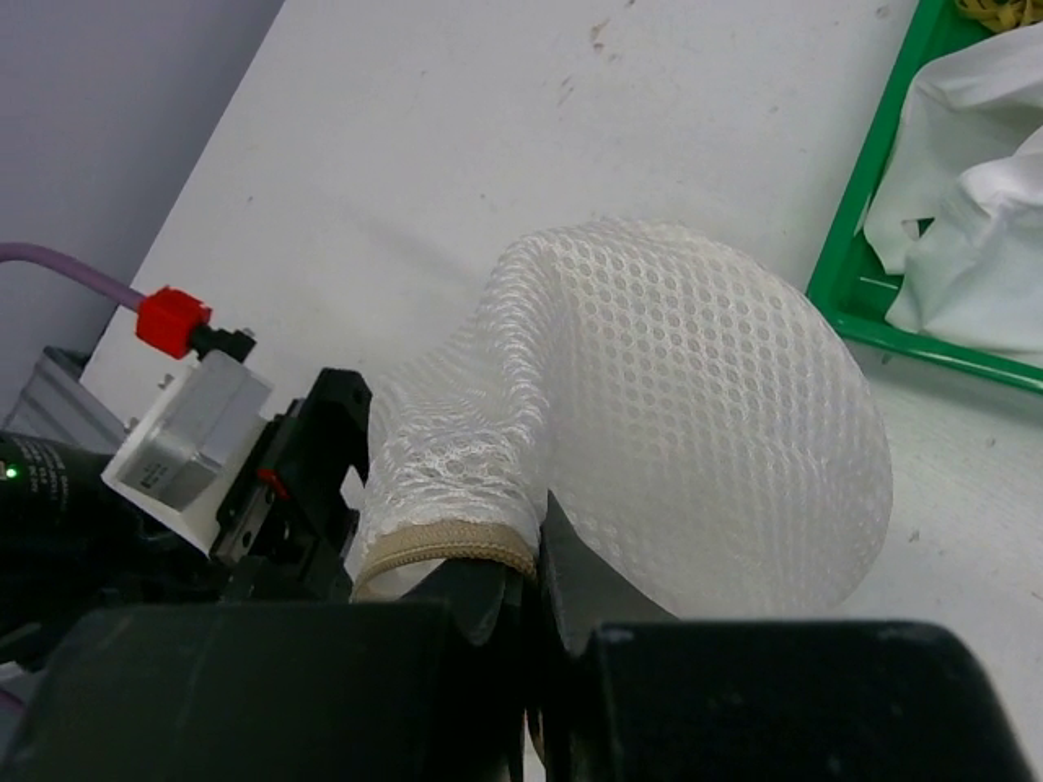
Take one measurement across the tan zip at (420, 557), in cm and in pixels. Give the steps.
True span ≈ 2.7 cm
Edge pixels: (363, 564), (527, 545)
Apparent span = sqrt((527 - 363)^2 + (564 - 545)^2) = 165 px
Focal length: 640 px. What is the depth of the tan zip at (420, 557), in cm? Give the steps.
Depth = focal length * true span / apparent span = 640 * 2.7 / 165 = 10.5 cm
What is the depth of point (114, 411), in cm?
57.4
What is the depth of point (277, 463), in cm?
25.5
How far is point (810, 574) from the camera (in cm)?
18.9
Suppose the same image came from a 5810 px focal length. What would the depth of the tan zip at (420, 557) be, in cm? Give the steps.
Depth = focal length * true span / apparent span = 5810 * 2.7 / 165 = 95.1 cm
